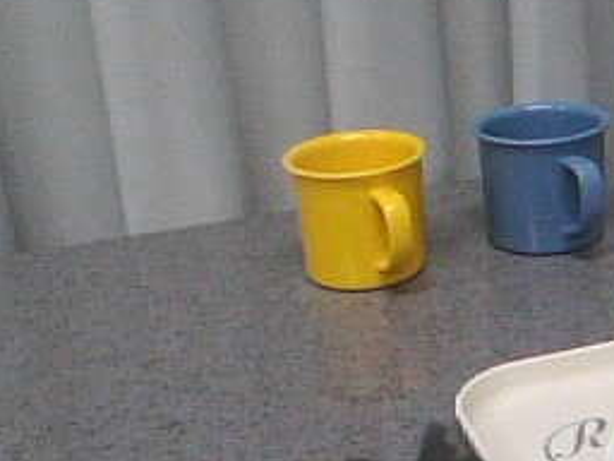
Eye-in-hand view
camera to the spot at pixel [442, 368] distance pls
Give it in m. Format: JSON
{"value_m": 0.533}

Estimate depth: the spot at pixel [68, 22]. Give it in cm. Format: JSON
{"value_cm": 72.8}

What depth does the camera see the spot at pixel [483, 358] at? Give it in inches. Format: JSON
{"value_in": 21.1}

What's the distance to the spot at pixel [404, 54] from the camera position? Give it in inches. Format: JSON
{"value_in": 29.6}

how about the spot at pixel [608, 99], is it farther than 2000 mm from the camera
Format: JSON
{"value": false}

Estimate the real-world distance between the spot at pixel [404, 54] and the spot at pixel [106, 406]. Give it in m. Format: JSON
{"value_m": 0.322}

